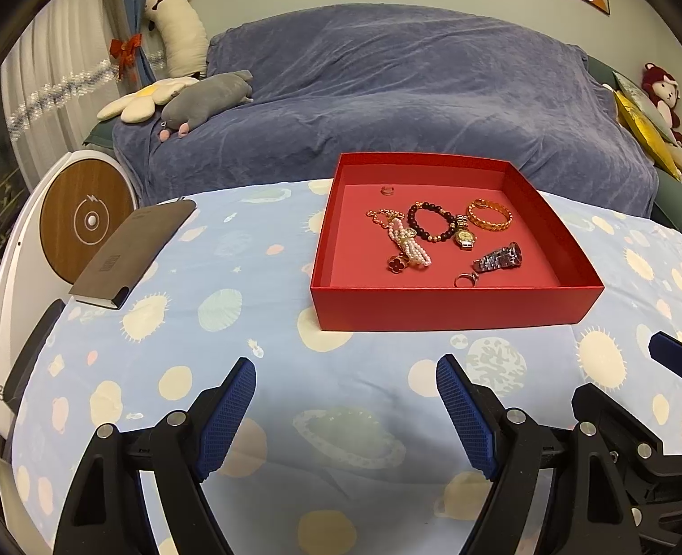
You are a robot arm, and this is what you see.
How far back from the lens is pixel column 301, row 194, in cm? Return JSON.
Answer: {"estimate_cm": 37.0}
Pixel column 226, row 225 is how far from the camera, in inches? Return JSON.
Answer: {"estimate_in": 13.2}
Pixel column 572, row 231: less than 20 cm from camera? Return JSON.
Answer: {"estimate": false}
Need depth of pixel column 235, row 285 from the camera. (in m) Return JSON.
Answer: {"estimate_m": 0.259}
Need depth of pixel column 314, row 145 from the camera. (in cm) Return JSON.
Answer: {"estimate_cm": 74.7}
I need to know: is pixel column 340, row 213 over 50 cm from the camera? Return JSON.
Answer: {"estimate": false}
